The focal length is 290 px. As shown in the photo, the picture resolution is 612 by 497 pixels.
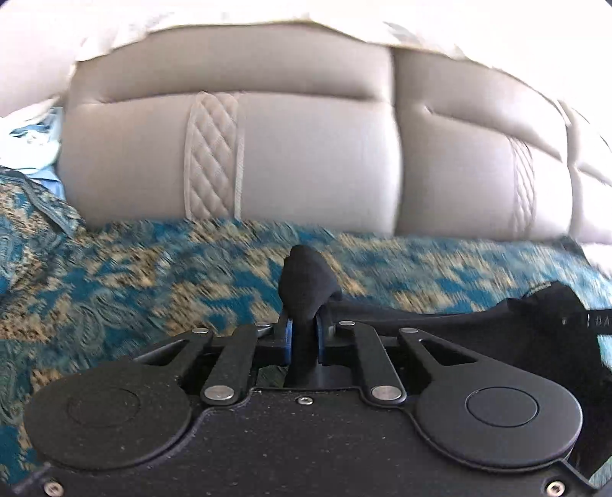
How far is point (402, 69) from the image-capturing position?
19.25 inches

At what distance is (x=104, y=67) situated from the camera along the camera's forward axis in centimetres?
37.3

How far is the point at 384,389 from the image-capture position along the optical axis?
0.06 meters

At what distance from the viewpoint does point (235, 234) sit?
1.327 ft

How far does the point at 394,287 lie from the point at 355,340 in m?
0.22

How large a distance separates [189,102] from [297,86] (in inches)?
7.46

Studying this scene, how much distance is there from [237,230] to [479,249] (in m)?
0.40

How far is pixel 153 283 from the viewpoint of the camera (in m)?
0.27

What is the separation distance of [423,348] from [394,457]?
0.05 m

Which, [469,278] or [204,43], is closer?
[469,278]

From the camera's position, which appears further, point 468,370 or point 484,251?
point 484,251

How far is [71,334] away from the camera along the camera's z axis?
0.590 ft

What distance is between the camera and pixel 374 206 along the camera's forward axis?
19.01 inches

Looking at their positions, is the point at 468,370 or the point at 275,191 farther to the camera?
the point at 275,191

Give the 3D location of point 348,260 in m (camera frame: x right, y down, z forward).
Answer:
(0.053, 0.025, 0.352)

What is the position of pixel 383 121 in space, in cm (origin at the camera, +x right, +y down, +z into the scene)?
(14.2, -22.0, 47.7)

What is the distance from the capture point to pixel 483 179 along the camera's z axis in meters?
0.49

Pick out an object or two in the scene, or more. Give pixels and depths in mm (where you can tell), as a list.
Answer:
- black pants (478, 325)
- cloth (306, 279)
- beige padded headboard (306, 161): 440 mm
